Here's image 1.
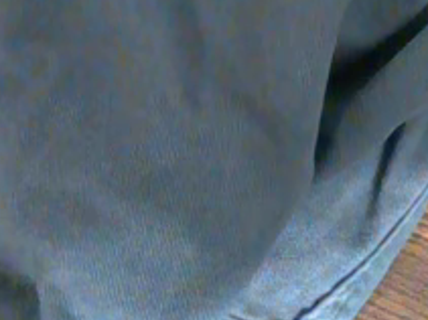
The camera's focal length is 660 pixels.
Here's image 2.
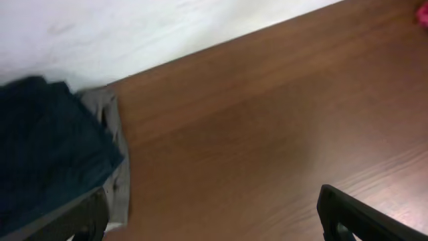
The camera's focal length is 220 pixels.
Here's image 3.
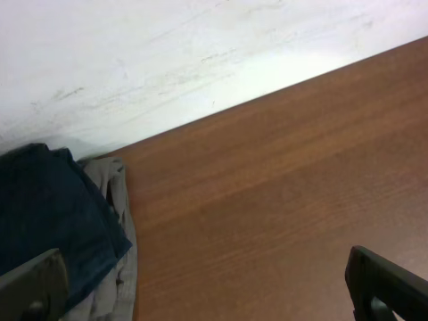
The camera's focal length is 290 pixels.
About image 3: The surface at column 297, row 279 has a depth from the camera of 41.9 cm.
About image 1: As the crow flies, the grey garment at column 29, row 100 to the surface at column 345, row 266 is 7.2 cm.
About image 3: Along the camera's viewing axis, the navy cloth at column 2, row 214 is 39.3 cm out.
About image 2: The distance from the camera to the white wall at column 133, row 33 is 37.0 cm.
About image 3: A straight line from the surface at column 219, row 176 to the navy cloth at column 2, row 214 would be 31.8 cm long.
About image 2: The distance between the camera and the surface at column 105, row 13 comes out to 31.1 cm.
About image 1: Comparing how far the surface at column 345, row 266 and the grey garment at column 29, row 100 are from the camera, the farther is the surface at column 345, row 266.
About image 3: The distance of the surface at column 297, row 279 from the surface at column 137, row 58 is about 37.0 cm.
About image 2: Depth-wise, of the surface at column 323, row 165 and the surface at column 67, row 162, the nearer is the surface at column 67, row 162.
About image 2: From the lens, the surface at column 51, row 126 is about 36.1 cm away.
